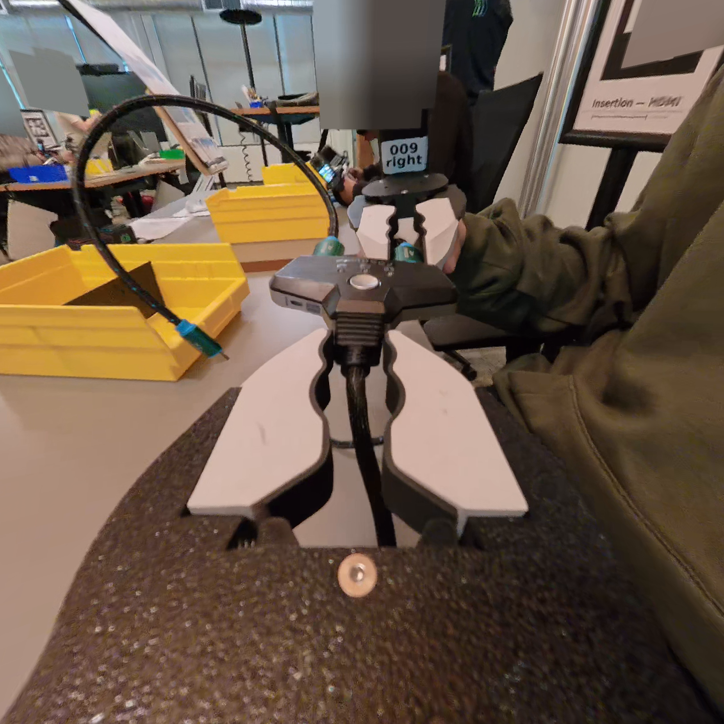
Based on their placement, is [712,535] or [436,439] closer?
[436,439]

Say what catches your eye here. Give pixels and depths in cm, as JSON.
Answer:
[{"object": "black HDMI switch", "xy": [362, 285], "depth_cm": 15.2}]

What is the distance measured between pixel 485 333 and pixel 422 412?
40.9 cm

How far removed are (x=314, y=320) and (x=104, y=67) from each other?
718.2 centimetres

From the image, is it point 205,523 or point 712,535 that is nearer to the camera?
point 205,523

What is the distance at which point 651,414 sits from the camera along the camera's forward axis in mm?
212

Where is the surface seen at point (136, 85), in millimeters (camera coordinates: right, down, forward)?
(-3353, -4123, 4632)

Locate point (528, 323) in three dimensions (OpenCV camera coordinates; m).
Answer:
(0.204, -0.047, 0.388)

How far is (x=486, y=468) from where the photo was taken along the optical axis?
0.07 metres

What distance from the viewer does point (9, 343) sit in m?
0.35

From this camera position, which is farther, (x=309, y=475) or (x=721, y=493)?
(x=721, y=493)

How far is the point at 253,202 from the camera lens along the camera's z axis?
0.72 m

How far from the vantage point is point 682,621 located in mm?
173

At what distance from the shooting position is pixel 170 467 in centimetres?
7.0

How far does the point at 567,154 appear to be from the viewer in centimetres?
291.4

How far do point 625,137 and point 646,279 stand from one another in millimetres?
373

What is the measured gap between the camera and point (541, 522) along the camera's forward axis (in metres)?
0.06

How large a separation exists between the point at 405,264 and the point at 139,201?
457.0cm
